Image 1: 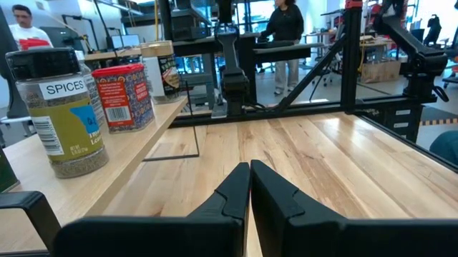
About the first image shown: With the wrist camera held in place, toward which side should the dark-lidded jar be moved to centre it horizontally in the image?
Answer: Right.
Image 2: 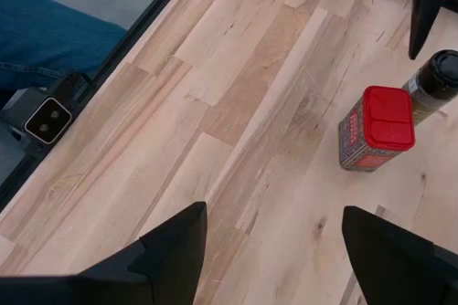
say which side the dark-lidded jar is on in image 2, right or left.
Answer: Right.
